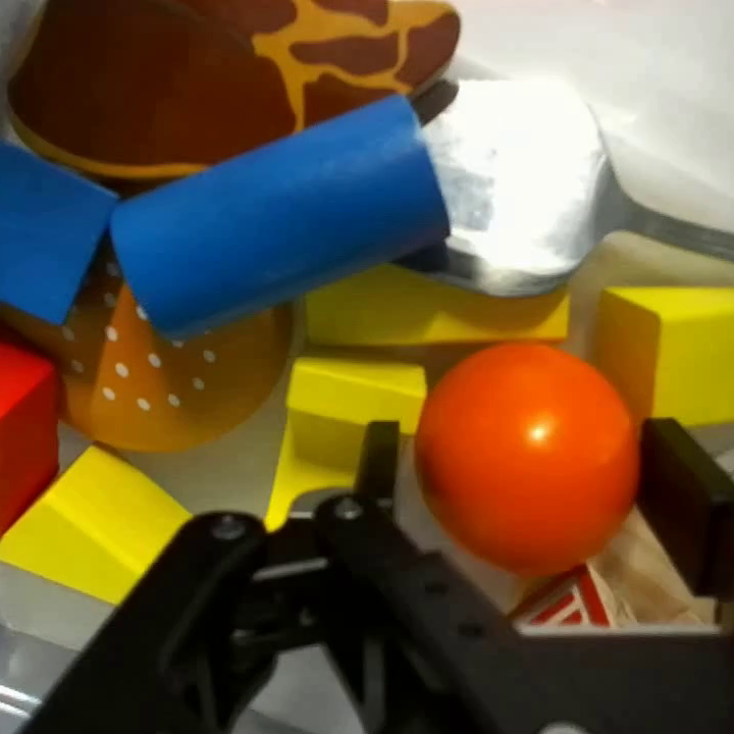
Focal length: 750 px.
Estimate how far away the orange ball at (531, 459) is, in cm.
15.7
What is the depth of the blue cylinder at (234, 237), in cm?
13.2
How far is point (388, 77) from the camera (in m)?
0.15
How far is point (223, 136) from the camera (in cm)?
15.0
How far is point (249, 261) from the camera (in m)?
0.13
